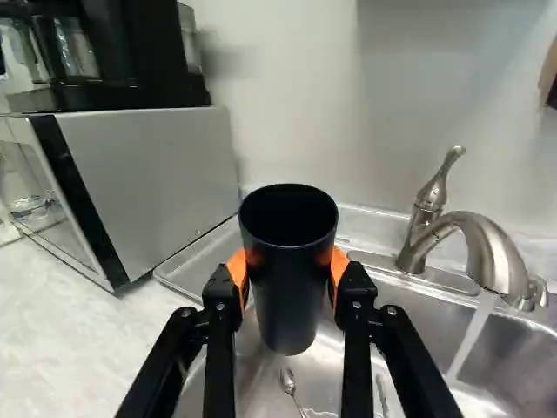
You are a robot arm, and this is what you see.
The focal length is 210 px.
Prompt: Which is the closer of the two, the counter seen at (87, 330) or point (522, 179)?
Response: counter seen at (87, 330)

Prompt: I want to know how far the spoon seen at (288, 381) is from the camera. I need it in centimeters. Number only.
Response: 45.0

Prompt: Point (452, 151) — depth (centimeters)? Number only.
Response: 32.4

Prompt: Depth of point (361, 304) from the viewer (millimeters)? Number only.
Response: 126

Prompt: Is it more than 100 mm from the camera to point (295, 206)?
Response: Yep

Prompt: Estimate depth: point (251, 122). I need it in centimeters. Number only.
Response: 58.6

